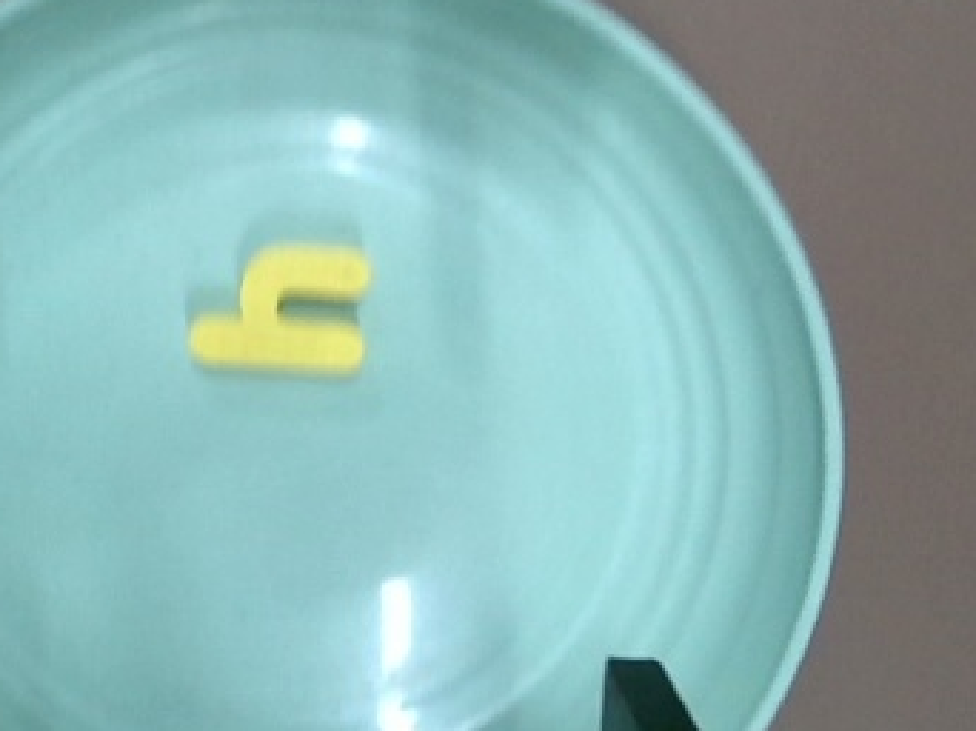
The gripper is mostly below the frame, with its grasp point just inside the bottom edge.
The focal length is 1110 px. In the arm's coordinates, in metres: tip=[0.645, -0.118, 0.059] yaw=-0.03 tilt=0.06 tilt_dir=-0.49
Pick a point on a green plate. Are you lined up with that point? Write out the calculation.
Green plate: at (278, 606)
Going straight down, the gripper lands at: (281, 568)
Offset right in the image ≈ -0.001 m
Offset up in the image ≈ -0.008 m
Image right, in the arm's axes = (cos(yaw), sin(yaw)) = (cos(-0.03), sin(-0.03)) = (1.000, -0.030)
Image up, in the arm's axes = (-sin(yaw), cos(yaw)) = (0.030, 1.000)
Move = offset right × image right + offset up × image up = -0.001 × (1.000, -0.030) + (-0.008) × (0.030, 1.000) = (-0.001, -0.008) m
New position = tip + move = (0.645, -0.118) + (-0.001, -0.008) = (0.644, -0.126) m
Distance to move = √((-0.001)² + (-0.008)²) = 0.008 m
Lined up (within 0.02 m)? 0.008 < 0.02, so yes
